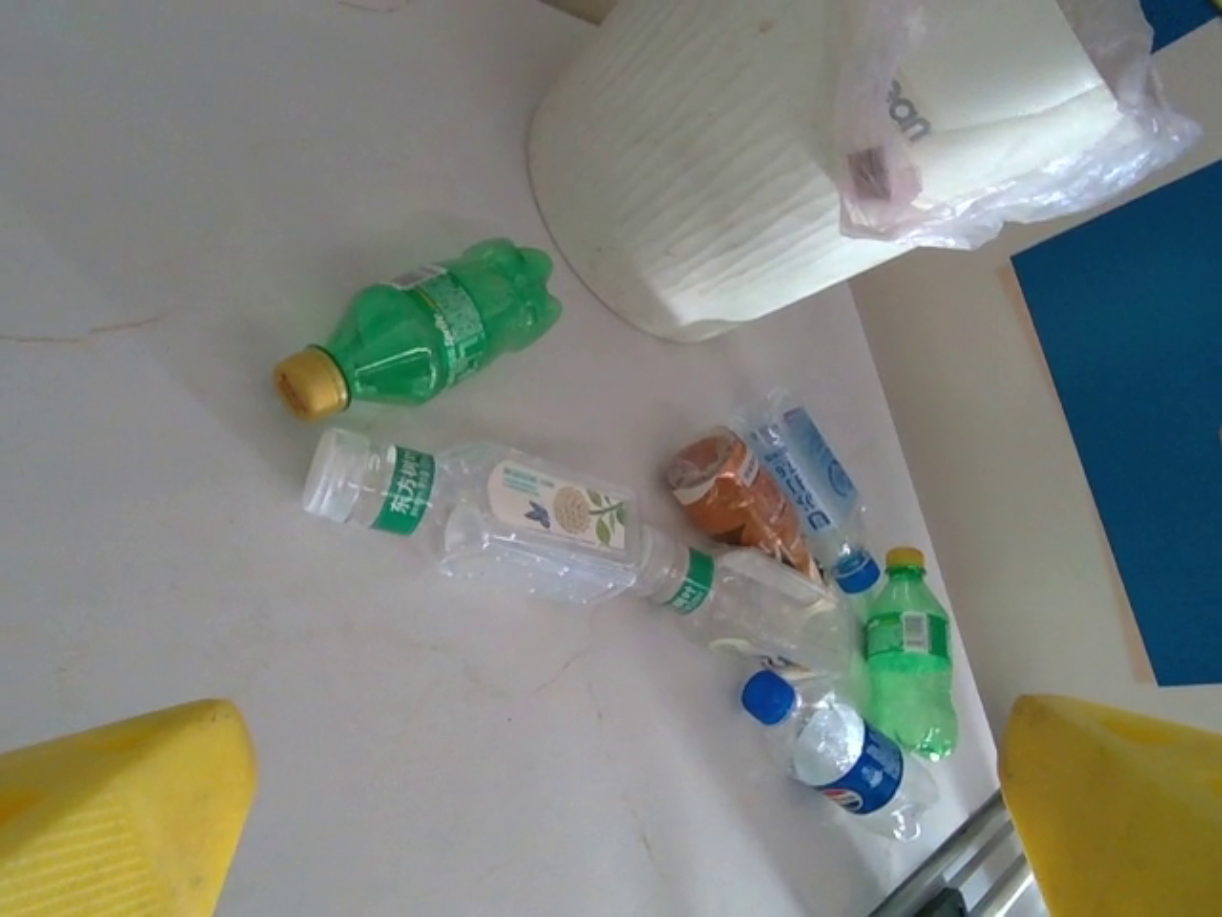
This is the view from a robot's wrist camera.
Swinging the camera to the left, is the small green bottle at <426, 329> lost from view earlier or later than the middle of the current shot?
Later
Which side of the small green bottle at <426, 329> would I tap, left or right as seen in the image, to move it farther from the blue-capped bottle at <821, 740>?
Right
Which way, right or left, should you tell someone standing in front of the camera and facing it to turn so the blue-capped bottle at <821, 740> is straight ahead?
Left
